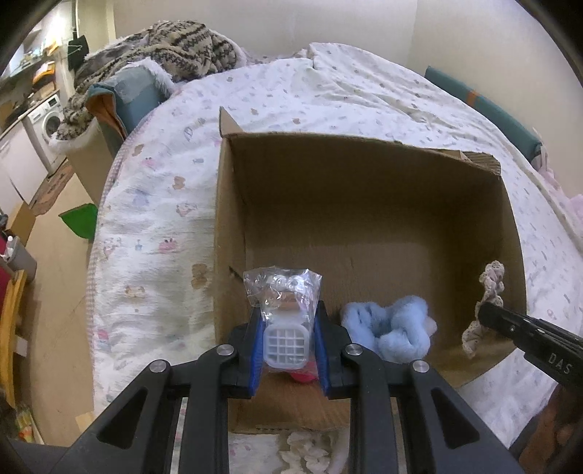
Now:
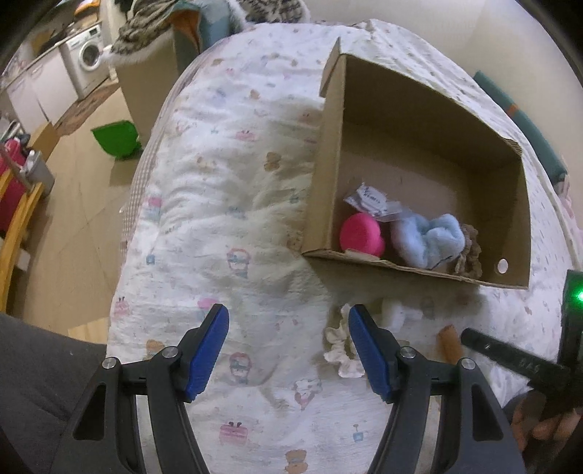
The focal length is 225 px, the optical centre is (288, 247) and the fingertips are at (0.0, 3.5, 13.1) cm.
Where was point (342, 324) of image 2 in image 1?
[293, 449]
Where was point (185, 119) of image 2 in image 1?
[110, 236]
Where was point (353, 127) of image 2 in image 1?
[272, 210]
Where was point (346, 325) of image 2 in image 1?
[298, 450]
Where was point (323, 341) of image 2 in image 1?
[278, 461]
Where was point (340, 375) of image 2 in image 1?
out of view
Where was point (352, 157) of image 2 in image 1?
[277, 253]
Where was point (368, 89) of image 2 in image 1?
[273, 167]
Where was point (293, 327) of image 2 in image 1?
[247, 452]
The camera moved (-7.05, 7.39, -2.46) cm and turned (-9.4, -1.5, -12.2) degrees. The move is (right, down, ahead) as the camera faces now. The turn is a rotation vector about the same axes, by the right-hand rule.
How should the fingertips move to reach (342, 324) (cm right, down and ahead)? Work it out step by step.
Same point in image 1: (293, 449)
Lens distortion: too large to triangulate
Depth ~ 17.6 cm
Right of the camera ~ 4.5 cm
Down from the camera ~ 6.4 cm
Offset = (right, down, depth) - fingertips = (4.5, 6.4, 17.6) - (0.0, 3.5, 13.1) = (4.5, 2.9, 4.5) cm
Would closing now pinch that exact spot? no
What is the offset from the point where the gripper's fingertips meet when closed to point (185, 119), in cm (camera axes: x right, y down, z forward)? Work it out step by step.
Same point in image 1: (110, 236)
Lens distortion: too large to triangulate
Depth ~ 23.9 cm
Right of the camera ~ -13.6 cm
Down from the camera ~ -17.1 cm
Offset = (right, down, depth) - fingertips = (-13.6, -17.1, 23.9) - (0.0, 3.5, 13.1) = (-13.6, -20.6, 10.8) cm
Would closing now pinch that exact spot? no
